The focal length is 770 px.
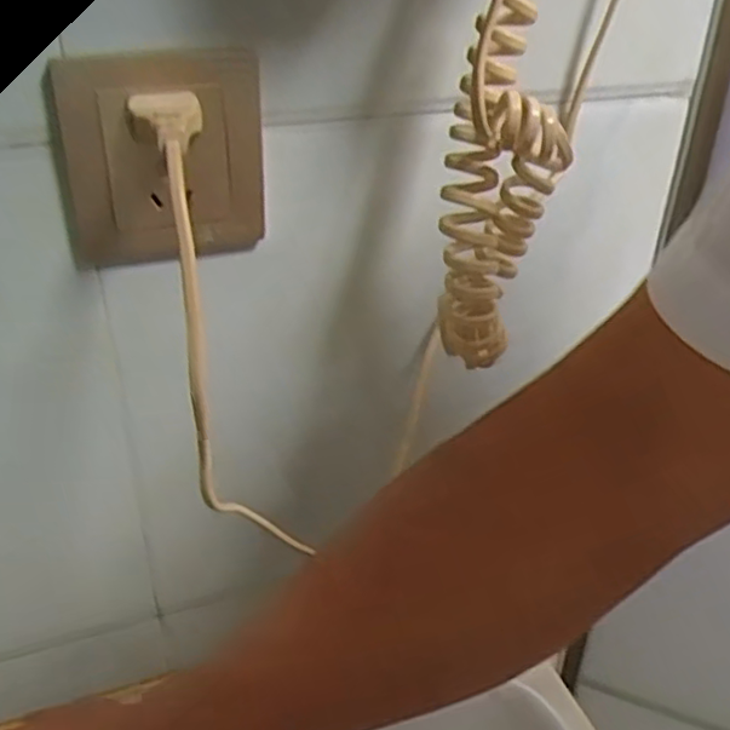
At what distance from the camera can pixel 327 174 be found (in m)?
0.380

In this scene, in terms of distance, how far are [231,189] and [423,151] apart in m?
0.099

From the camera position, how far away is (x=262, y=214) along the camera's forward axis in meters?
0.377

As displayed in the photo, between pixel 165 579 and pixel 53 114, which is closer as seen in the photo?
pixel 53 114

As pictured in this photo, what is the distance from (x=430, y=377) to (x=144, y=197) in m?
0.196

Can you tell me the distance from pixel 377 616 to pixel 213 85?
0.238 metres

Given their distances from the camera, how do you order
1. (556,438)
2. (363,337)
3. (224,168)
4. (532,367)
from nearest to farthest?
(556,438) → (224,168) → (363,337) → (532,367)

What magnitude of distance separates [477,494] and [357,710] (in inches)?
4.21

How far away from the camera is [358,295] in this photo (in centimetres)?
41.8

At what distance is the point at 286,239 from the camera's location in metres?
0.384

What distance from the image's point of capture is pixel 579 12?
38.4cm

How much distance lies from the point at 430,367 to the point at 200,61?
21.3cm

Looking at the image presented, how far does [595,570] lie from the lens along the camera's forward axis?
0.315 metres

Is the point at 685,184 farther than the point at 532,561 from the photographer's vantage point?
Yes

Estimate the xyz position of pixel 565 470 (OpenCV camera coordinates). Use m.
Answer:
(0.078, 0.041, 0.298)

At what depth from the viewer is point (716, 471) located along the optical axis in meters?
0.293

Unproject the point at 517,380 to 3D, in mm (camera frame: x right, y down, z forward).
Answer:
(99, 10, 502)

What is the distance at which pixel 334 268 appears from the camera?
0.402 metres

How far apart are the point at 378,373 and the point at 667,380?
0.635 feet

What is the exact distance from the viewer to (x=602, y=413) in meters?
0.297

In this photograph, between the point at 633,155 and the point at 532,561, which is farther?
the point at 633,155

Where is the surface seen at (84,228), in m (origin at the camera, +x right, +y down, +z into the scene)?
(-0.128, -0.062, 0.350)

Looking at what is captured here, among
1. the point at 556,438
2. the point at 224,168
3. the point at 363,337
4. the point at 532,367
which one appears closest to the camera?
the point at 556,438
